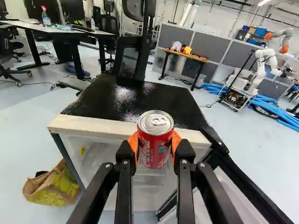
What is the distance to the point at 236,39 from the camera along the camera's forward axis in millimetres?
2374

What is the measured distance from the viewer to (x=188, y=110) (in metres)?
0.445

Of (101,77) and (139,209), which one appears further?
(139,209)

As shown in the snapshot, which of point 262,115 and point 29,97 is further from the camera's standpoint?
point 262,115

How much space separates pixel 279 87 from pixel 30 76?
5310 mm

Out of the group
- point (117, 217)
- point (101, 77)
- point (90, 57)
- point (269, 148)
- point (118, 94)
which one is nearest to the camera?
point (117, 217)

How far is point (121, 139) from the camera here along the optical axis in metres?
0.294

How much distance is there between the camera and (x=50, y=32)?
125.9 centimetres

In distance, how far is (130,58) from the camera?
70.5 cm

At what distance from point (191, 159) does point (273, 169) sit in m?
2.018

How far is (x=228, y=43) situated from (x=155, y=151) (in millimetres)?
3331

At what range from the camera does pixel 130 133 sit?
0.968 feet

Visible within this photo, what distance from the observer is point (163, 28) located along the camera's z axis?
2798 mm

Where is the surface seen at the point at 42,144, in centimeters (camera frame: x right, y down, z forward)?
(-103.3, 25.6, 101.4)

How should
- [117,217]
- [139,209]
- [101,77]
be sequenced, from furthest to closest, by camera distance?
[139,209], [101,77], [117,217]

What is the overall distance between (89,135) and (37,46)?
14.956ft

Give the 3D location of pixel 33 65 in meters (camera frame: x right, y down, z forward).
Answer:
(-2.351, -0.993, 2.105)

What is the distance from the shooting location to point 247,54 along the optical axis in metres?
2.475

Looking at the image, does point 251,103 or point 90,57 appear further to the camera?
point 90,57

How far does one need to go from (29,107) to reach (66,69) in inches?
50.97

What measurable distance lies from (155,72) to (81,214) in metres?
3.672

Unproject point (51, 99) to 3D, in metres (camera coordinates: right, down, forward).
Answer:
(-1.419, -0.244, 1.524)

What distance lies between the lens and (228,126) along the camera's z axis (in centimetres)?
194.4
